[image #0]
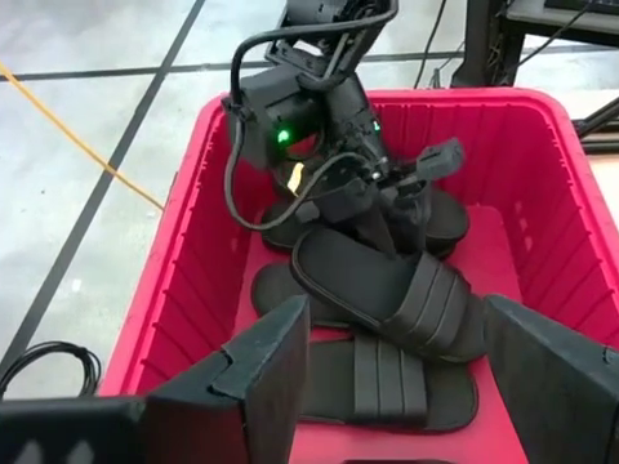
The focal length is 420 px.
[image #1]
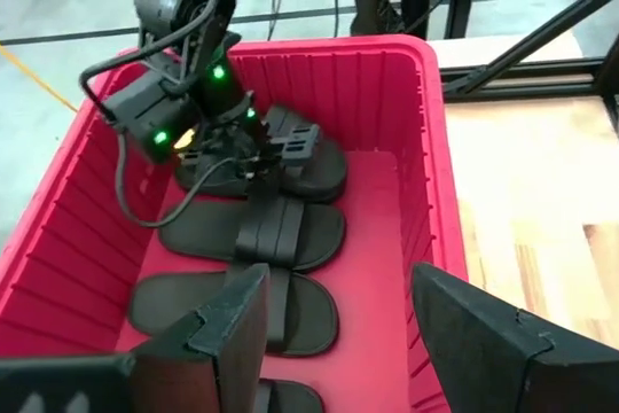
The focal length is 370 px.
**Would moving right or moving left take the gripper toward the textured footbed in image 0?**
right

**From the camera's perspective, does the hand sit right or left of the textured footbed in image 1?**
right

